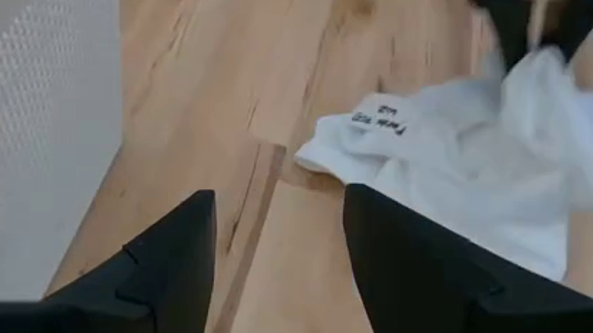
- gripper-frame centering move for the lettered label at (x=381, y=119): 9 centimeters right; 6 centimeters down
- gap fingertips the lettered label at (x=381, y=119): 26 centimeters
